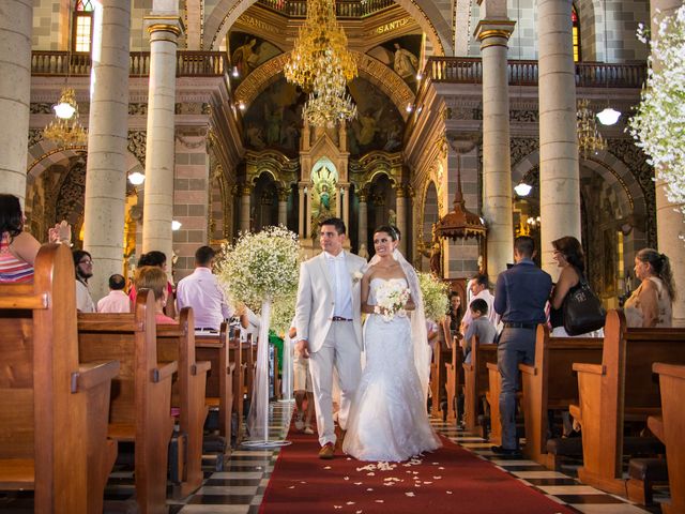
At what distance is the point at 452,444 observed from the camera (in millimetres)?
7766

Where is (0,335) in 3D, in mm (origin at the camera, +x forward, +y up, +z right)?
(2715, -276, -1202)

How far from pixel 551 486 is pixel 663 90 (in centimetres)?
273

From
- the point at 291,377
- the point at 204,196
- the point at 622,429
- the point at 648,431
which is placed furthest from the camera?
the point at 204,196

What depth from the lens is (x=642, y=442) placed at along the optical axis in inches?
212

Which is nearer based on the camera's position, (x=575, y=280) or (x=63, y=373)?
(x=63, y=373)

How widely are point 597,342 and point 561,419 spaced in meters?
2.16

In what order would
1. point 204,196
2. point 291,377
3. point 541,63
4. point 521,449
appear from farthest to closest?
1. point 204,196
2. point 291,377
3. point 541,63
4. point 521,449

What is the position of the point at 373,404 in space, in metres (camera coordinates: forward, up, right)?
(6.52, -1.24, 0.26)

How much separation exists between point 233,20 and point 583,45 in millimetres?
10154

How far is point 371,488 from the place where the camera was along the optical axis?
5141 millimetres

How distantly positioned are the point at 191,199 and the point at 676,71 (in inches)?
660

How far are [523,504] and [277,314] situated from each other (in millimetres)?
8686

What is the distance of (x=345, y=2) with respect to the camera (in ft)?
94.7

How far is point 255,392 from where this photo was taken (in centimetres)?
846

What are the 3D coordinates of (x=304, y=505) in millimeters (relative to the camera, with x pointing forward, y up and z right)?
(4574, -1473, -225)

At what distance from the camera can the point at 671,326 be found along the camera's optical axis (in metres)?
7.00

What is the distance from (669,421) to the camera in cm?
412

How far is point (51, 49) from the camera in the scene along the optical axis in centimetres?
2152

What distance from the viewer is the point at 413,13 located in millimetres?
22250

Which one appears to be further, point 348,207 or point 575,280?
point 348,207

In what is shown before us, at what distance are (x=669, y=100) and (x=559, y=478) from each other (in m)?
2.91
